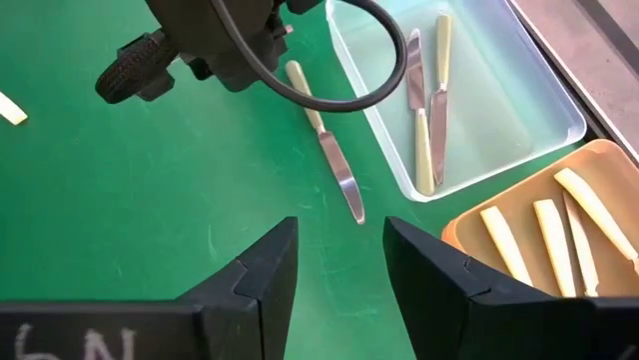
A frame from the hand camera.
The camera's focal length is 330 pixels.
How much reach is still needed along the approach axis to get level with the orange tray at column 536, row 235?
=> Still 21.3 centimeters.
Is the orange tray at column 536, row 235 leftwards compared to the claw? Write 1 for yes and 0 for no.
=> 0
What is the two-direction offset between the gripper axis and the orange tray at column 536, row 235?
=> Go 23.0 centimeters to the right and 12.4 centimeters down.
